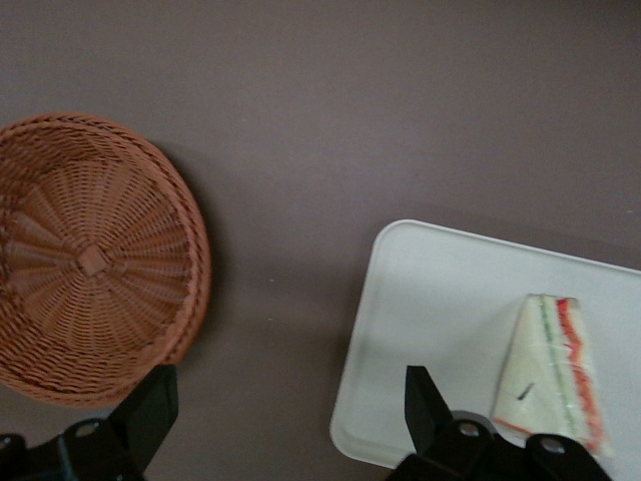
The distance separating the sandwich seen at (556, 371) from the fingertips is 27.5 cm.
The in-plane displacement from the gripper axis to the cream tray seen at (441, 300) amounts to 13.6 cm right and 4.4 cm down.
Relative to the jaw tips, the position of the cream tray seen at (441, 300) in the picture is higher.
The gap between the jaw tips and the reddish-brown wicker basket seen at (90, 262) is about 35.7 cm.
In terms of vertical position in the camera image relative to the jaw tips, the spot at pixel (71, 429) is further down.
